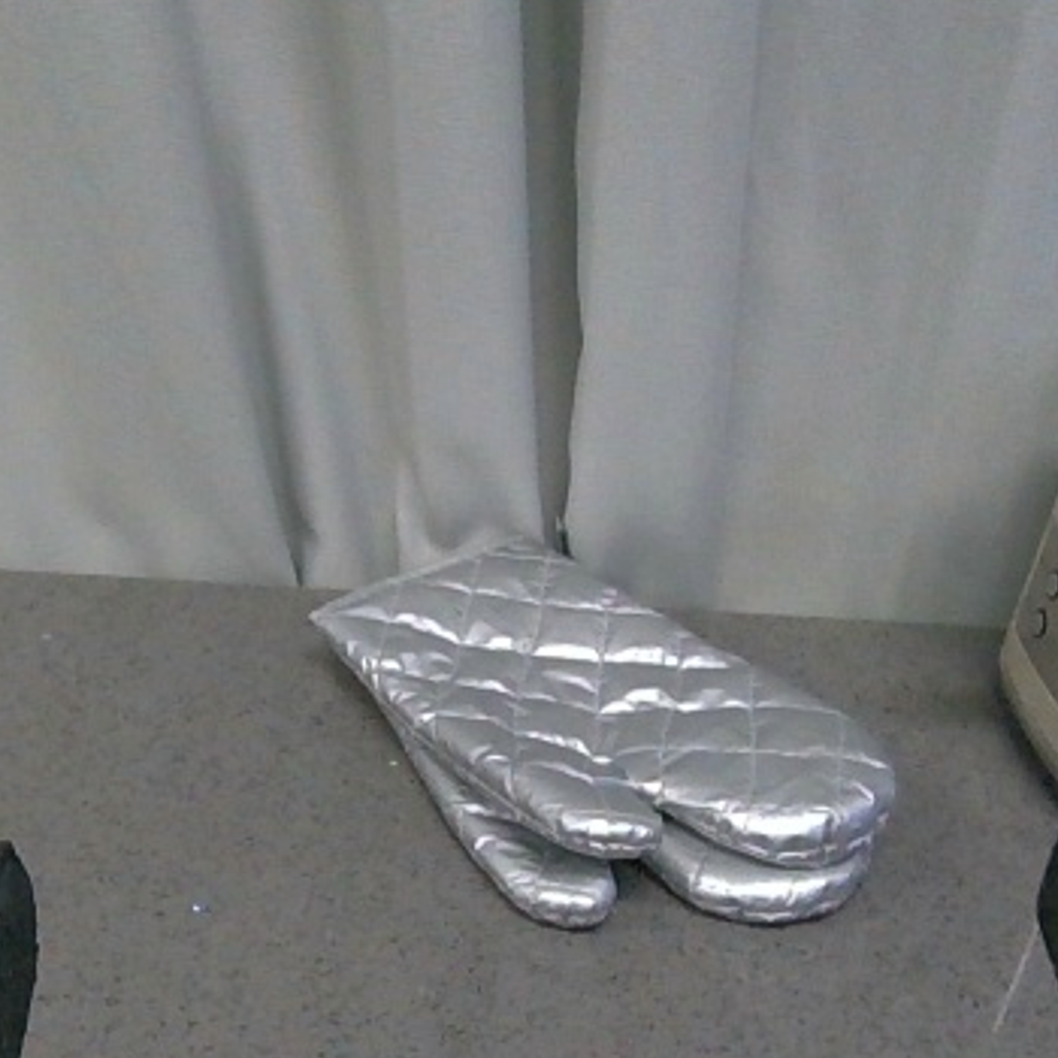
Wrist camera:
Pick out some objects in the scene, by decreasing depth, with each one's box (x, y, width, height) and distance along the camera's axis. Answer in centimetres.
silver oven mitt: [311, 544, 584, 324], 56.5 cm
silver oven mitt: [641, 822, 230, 103], 49.0 cm
silver oven mitt: [393, 725, 224, 203], 48.2 cm

